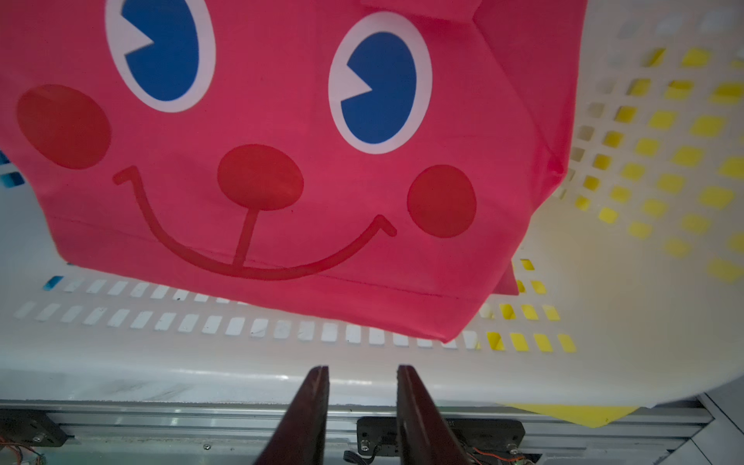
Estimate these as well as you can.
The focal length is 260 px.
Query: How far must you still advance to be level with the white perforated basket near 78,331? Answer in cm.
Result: 1.8 centimeters
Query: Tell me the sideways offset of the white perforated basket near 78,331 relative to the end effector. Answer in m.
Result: 0.123 meters to the left
